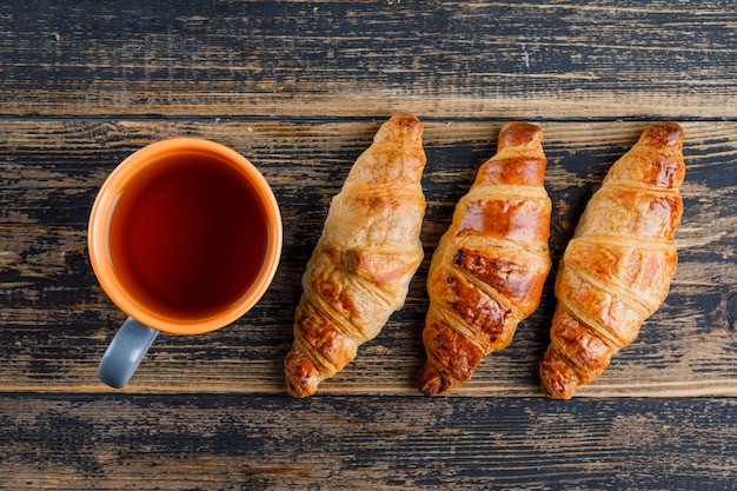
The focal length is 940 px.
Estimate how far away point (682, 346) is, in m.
0.512
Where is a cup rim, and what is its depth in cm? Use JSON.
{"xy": [104, 224], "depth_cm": 41.2}
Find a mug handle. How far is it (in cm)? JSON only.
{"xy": [125, 352], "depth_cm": 41.7}
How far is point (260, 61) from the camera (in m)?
0.505
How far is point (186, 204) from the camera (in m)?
0.433
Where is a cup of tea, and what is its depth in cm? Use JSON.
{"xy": [181, 244], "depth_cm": 43.3}
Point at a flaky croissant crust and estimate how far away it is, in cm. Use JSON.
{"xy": [360, 256], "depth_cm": 46.5}
